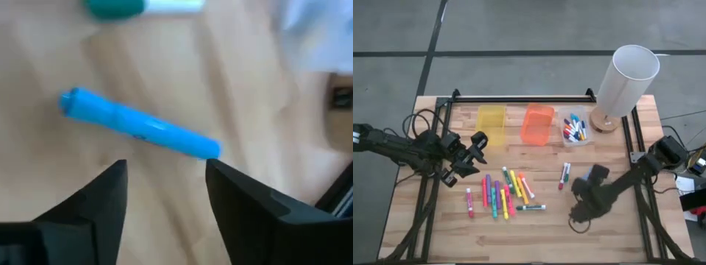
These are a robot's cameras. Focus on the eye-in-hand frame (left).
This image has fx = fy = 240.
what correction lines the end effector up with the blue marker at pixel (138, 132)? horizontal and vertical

About 1.7 centimetres left and 0.3 centimetres up.

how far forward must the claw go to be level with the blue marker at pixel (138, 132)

Around 4.3 centimetres to go.

